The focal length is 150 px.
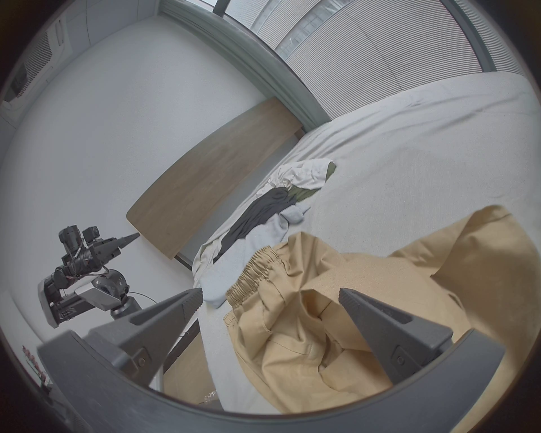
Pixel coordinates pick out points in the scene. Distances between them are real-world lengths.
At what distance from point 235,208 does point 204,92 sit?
977 millimetres

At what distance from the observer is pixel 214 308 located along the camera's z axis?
337mm

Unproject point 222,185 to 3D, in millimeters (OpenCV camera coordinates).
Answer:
(-306, -205, 905)

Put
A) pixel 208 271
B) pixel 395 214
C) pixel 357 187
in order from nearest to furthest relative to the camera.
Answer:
pixel 395 214, pixel 357 187, pixel 208 271

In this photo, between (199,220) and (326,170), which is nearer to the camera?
(326,170)

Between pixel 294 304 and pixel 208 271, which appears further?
pixel 208 271

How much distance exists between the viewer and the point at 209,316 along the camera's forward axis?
0.324 metres

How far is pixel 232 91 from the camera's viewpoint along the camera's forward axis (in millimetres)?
993

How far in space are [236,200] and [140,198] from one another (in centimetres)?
62.1

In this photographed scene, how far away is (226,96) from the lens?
0.968 metres

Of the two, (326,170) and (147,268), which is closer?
(326,170)

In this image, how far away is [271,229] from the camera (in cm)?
40.3

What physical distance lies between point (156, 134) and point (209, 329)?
1.123 metres

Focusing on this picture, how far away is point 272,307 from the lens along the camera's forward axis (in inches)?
4.90

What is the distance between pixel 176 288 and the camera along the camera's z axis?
84.1cm

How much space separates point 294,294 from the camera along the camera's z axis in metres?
0.129

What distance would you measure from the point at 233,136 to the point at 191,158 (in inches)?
13.01

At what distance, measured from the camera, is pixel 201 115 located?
0.883 meters

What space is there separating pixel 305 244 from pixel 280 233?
0.592 ft

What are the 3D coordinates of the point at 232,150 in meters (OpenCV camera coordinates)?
(-0.261, -0.461, 0.936)

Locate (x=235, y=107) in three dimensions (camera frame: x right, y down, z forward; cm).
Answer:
(-28.4, -90.0, 101.2)

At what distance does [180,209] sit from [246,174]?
18.95 inches

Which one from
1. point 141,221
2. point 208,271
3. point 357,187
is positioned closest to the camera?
point 357,187
